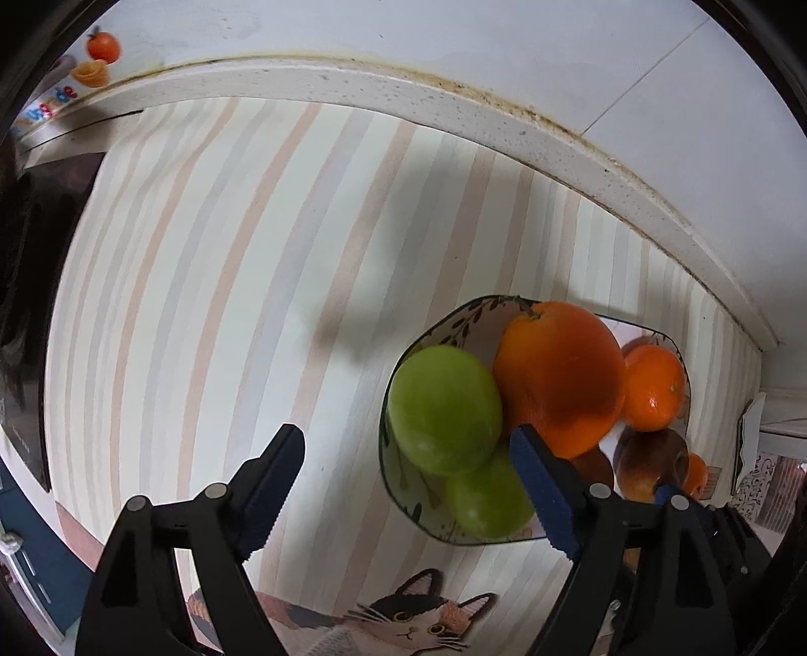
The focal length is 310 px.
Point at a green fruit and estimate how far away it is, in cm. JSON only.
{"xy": [444, 404], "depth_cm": 12.6}
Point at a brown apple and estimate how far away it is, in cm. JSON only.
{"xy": [648, 461], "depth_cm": 15.7}
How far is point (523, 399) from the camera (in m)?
0.133
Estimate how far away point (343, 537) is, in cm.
18.4
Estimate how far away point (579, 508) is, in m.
0.064
